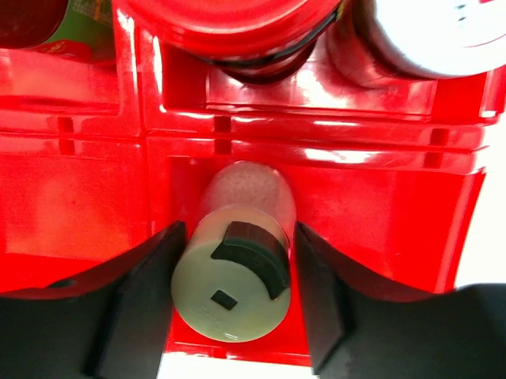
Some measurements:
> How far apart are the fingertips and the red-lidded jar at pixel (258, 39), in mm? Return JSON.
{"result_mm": 96}
